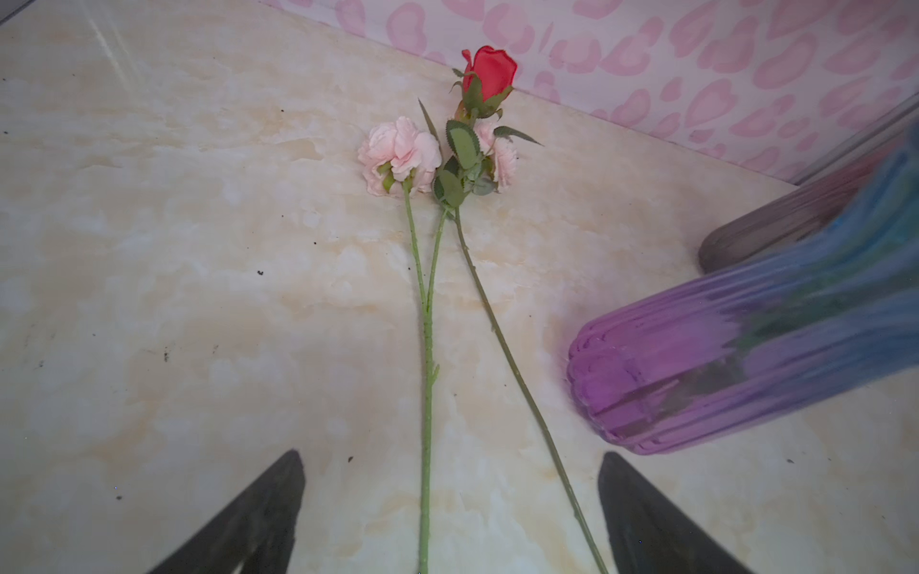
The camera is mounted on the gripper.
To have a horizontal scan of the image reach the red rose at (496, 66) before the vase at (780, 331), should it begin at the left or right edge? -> left
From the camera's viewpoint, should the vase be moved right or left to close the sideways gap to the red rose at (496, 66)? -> left
